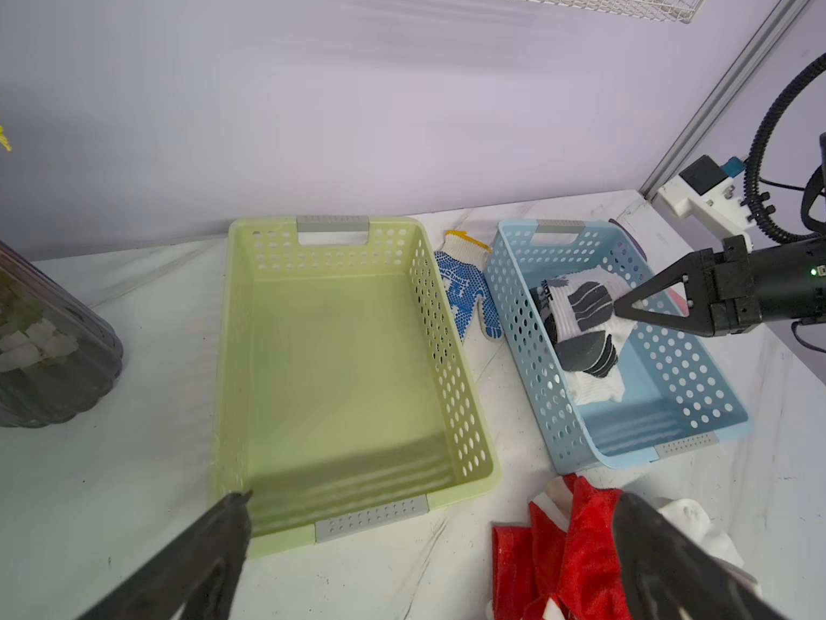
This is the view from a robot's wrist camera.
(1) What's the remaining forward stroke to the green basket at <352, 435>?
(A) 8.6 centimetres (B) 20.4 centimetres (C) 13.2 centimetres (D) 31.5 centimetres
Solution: B
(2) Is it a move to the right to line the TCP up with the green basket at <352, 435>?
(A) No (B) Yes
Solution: A
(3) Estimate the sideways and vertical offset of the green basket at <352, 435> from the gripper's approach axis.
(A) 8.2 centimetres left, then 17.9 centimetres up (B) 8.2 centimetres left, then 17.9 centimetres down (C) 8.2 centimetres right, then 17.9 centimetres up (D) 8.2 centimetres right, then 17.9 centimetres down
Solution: B
